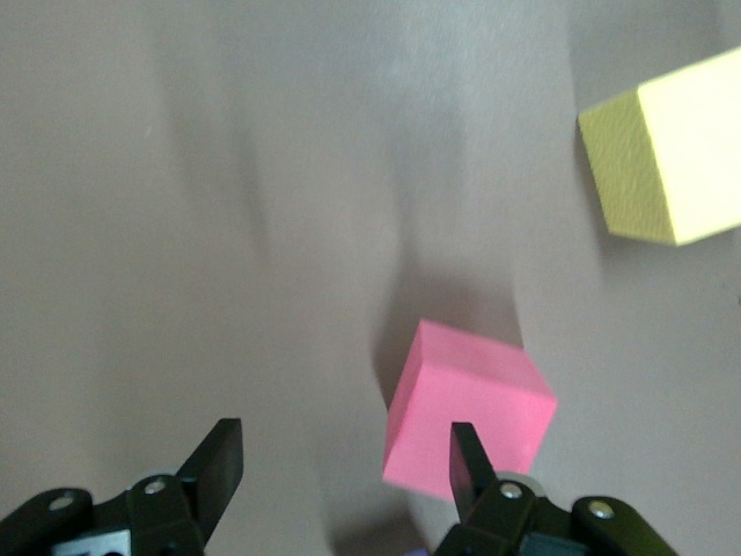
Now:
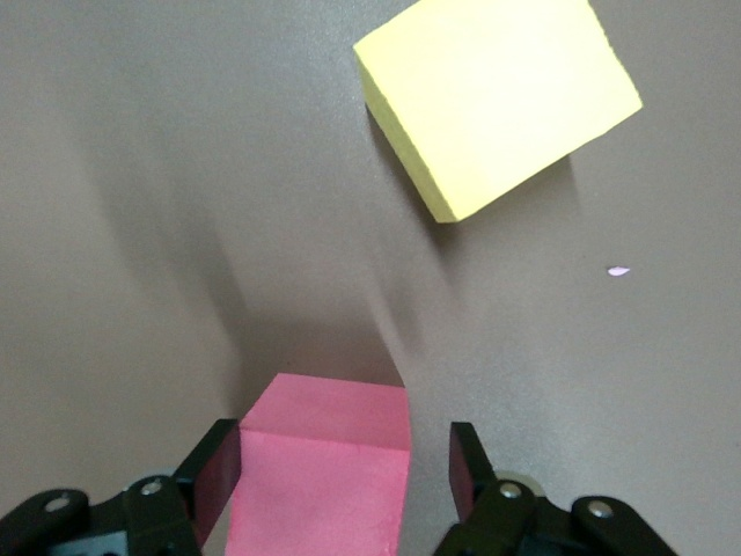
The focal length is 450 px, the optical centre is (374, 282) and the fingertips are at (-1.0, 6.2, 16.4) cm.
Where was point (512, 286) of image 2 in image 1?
[652, 297]
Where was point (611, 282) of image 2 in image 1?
[740, 313]
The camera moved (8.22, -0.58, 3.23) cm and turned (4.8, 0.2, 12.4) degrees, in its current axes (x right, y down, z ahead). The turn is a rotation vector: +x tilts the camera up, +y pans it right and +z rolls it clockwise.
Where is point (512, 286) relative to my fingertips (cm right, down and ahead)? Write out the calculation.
Match in image 1: (652, 297)
Lens distortion: small
With the camera's turn undone = (652, 297) rotated by (-4.8, -0.2, -12.4) degrees = (651, 275)
Parallax in x = 651 - 512 = 139 px
Pixels from centre = 651 - 374 = 277 px
Depth = (focal length * move right - pixels from centre * move ahead) / parallax = (450 * 8.22 - 277 * 3.23) / 139 = (3699 - 894.71) / 139 = 2804.29 / 139 = 20.2 cm
Right of the camera = (x - centre x) * depth / focal length = (512 - 374) * 20.2 / 450 = 6.2 cm
Down from the camera = (y - centre y) * depth / focal length = (286 - 282) * 20.2 / 450 = 0.2 cm
Offset = (right, down, depth) - fingertips = (6.2, 0.2, 20.2) - (-1.0, 6.2, 16.4) = (7.2, -6.0, 3.8) cm
Between the fingers? no
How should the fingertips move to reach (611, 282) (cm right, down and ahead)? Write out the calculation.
Match in image 1: (740, 313)
Lens distortion: small
With the camera's turn undone = (740, 313) rotated by (-4.8, -0.2, -12.4) degrees = (740, 271)
Parallax in x = 740 - 611 = 129 px
Pixels from centre = 740 - 374 = 366 px
Depth = (focal length * move right - pixels from centre * move ahead) / parallax = (450 * 8.22 - 366 * 3.23) / 129 = (3699 - 1182.18) / 129 = 2516.82 / 129 = 19.5 cm
Right of the camera = (x - centre x) * depth / focal length = (611 - 374) * 19.5 / 450 = 10.3 cm
Down from the camera = (y - centre y) * depth / focal length = (282 - 282) * 19.5 / 450 = 0.0 cm
Offset = (right, down, depth) - fingertips = (10.3, 0.0, 19.5) - (-1.0, 6.2, 16.4) = (11.3, -6.2, 3.1) cm
Between the fingers? no
